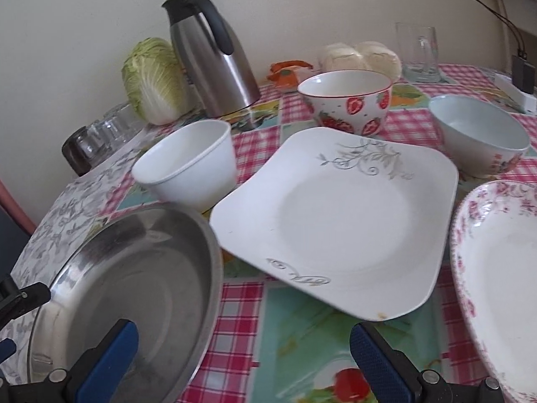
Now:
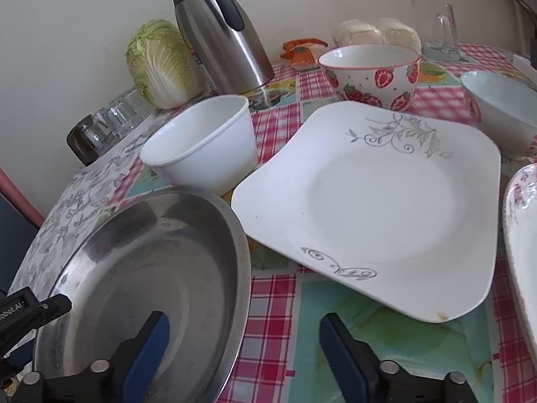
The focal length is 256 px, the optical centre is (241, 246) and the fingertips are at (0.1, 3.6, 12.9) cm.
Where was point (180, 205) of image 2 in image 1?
[166, 219]
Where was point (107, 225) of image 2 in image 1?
[99, 235]
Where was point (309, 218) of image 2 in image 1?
[277, 233]
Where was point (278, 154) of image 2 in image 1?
[254, 176]
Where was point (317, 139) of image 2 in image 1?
[290, 162]
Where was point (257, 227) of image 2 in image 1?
[231, 240]
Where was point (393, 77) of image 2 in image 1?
[363, 104]
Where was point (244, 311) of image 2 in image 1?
[214, 313]
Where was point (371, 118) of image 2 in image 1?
[341, 143]
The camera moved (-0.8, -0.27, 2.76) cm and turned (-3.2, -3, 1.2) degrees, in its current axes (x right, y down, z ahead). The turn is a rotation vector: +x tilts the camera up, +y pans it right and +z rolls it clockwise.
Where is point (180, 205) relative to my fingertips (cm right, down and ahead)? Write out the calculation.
Same point in image 1: (166, 219)
Lens distortion: small
Without the rotation = (166, 219) rotated by (3.2, 3, -1.2) degrees = (179, 206)
Shift in x = 179 − 180 = -1 px, too small to triangulate
Depth by eye ≈ 21.5 cm
Right of the camera ≈ -5.3 cm
Down from the camera ≈ -3.6 cm
From the fingertips = (right, down, depth) − fingertips = (-5.3, -3.6, 21.5) − (0.1, 3.6, 12.9) = (-5.4, -7.2, 8.6) cm
Between the fingers? no
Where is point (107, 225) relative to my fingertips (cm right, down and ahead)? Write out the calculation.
Same point in image 1: (99, 235)
Lens distortion: too large to triangulate
Depth by eye ≈ 24.5 cm
Right of the camera ≈ -14.3 cm
Down from the camera ≈ -2.3 cm
From the fingertips = (right, down, depth) − fingertips = (-14.3, -2.3, 24.5) − (0.1, 3.6, 12.9) = (-14.4, -5.9, 11.6) cm
Between the fingers? no
